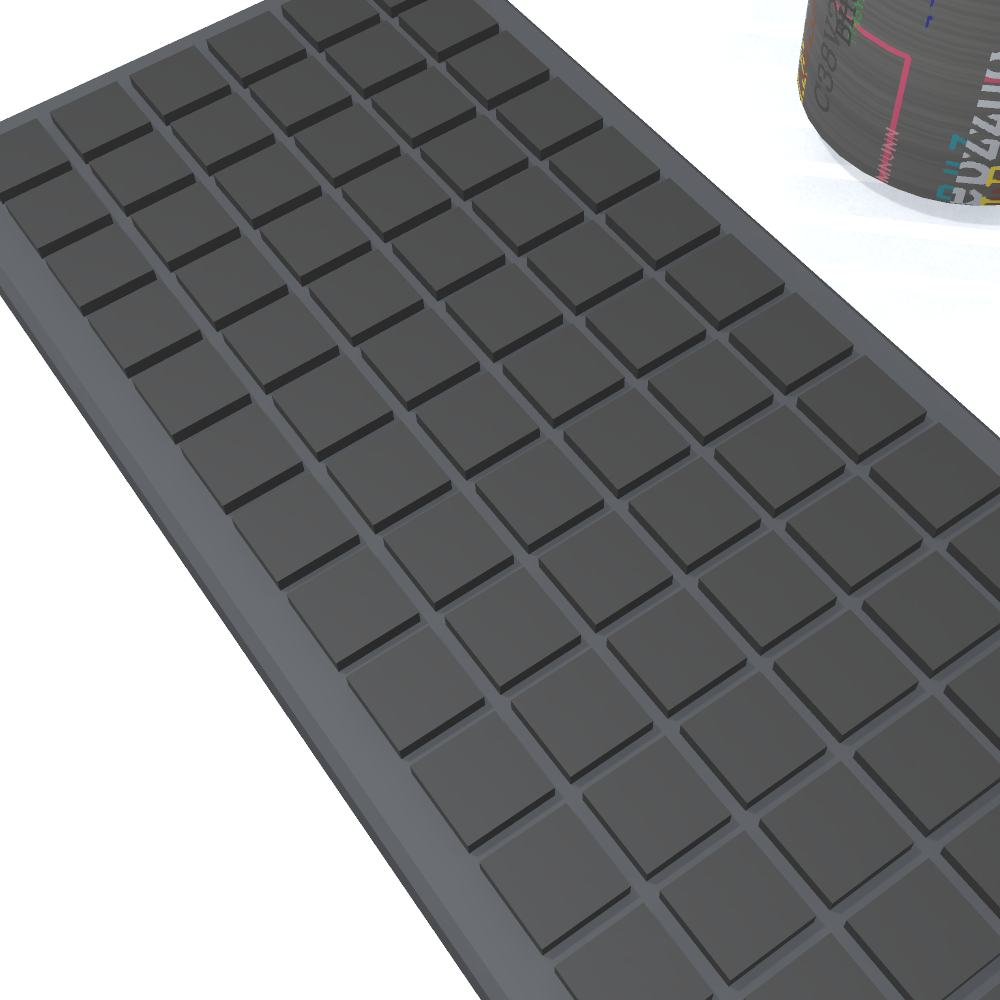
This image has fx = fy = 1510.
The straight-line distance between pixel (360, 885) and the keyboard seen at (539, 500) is 70 millimetres.
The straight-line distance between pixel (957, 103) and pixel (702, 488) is 96 millimetres.
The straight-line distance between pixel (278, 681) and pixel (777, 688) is 81 millimetres.
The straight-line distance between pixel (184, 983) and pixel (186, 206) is 152 millimetres.
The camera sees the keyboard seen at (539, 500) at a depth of 260 millimetres.
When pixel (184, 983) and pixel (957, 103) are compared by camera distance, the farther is pixel (957, 103).
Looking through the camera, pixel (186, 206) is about 303 millimetres away.
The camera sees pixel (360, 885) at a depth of 240 millimetres.
